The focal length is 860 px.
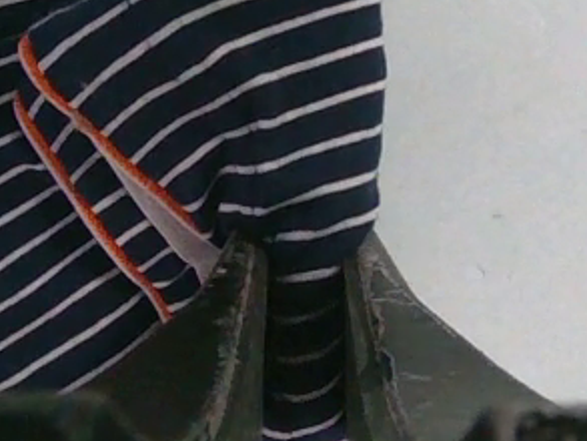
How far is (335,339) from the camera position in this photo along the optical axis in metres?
0.134

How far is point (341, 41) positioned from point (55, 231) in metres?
0.060

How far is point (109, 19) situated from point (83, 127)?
0.057 ft

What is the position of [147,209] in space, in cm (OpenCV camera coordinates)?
(-2.4, -0.2, 14.2)

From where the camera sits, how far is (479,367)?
0.295 feet

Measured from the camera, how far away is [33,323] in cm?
15.4

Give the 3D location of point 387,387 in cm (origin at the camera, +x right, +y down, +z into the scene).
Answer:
(0.9, 1.6, 8.4)

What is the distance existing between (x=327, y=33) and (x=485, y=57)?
0.152 ft

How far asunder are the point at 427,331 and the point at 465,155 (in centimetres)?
7.6

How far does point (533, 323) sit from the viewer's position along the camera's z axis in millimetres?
177

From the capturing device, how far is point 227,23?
129 mm

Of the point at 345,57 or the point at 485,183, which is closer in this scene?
the point at 345,57

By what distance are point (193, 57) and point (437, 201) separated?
62mm

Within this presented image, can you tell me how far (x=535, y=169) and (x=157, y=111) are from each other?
0.257 ft

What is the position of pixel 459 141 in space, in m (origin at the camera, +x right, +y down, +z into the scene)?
(0.033, -0.016, 0.167)

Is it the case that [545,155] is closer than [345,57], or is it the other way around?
[345,57]

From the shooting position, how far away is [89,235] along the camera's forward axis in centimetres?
15.1

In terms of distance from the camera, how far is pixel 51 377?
0.156 m

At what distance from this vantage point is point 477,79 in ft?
0.540

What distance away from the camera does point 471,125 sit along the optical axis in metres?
0.167
